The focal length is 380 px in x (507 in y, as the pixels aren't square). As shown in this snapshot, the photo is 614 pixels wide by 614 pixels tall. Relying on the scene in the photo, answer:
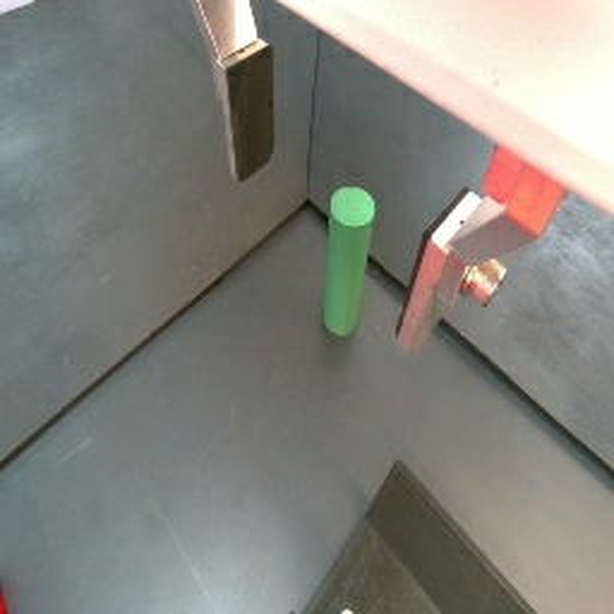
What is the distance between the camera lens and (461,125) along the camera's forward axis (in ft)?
1.09

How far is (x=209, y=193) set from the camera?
0.35 metres

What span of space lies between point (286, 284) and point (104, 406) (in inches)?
7.04

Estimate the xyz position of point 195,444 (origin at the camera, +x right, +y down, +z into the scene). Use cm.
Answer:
(-8.2, 8.0, 29.4)

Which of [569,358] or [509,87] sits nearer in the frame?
[509,87]

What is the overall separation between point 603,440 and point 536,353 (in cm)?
6.3

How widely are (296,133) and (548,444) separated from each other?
1.042 feet

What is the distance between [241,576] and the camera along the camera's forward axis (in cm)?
25.2

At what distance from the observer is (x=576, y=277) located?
0.945 ft

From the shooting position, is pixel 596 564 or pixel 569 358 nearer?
pixel 596 564

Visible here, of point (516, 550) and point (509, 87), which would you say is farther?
point (516, 550)

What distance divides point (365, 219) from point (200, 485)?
19.0 centimetres

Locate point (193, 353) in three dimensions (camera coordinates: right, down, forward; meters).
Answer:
(-0.094, 0.029, 0.332)

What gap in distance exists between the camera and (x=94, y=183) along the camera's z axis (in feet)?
1.00

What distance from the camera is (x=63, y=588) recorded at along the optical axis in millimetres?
248

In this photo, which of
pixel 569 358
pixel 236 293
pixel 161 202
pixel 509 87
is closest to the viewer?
pixel 509 87

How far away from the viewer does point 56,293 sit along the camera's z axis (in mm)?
293

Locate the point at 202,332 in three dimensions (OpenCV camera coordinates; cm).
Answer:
(-8.9, 1.5, 34.3)

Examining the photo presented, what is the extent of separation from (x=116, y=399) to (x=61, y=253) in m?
0.10

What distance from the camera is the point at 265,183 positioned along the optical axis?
0.38 meters

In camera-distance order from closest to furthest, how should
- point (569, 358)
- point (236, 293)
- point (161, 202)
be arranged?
point (569, 358) < point (161, 202) < point (236, 293)

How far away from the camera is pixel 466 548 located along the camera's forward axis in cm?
22.6

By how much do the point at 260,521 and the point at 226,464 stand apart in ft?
0.14
